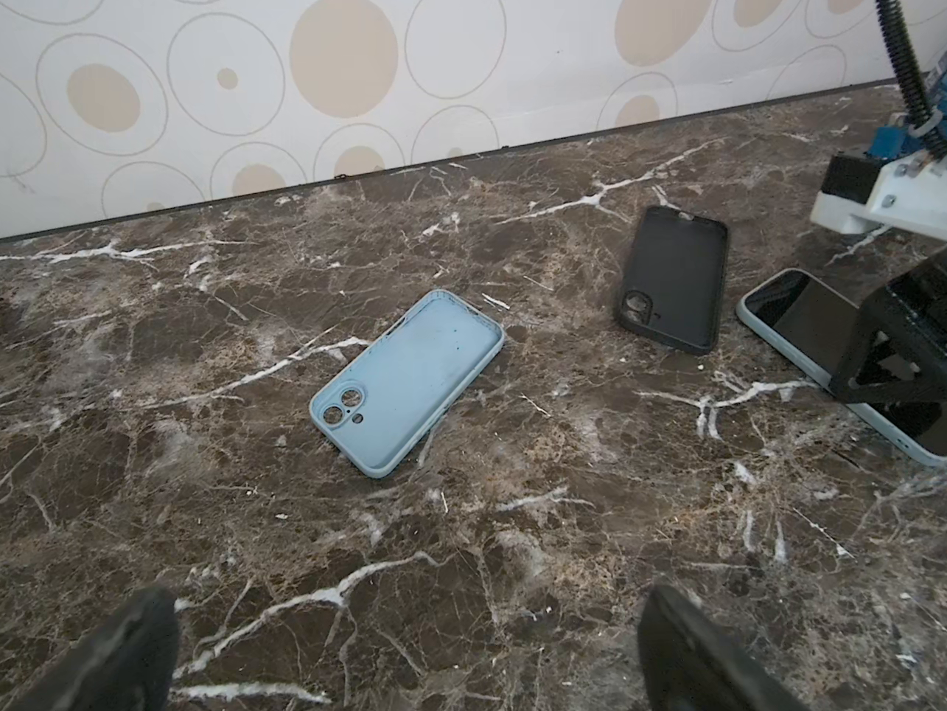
1. Determine which of the light blue case at pixel 376,408 and the black phone case at pixel 671,291 is closer to the gripper's fingertips and name it.
the light blue case
2. Which way, left or right, should the white bracket be dragged across the image to reach the light blue case at pixel 376,408?
left
3. quick one: in the image, would the white bracket go down or up to get to the light blue case at pixel 376,408?
down
4. Does the gripper undershoot the white bracket with its fingertips when it advances 40cm in its pointing direction?
no
